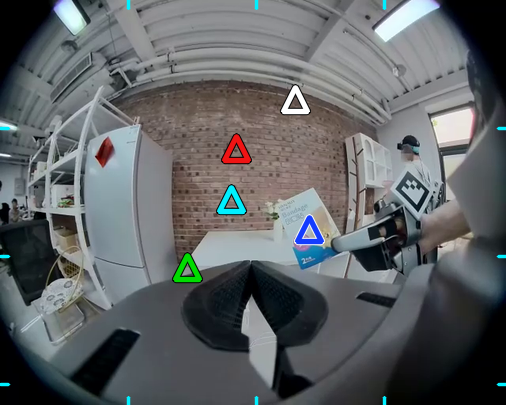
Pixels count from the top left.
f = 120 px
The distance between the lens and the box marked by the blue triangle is 202 mm.
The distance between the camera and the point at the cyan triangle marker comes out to 1186 mm.
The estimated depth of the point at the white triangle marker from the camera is 1243 mm.
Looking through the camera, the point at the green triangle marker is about 1129 mm away.
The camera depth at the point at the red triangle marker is 1165 mm.
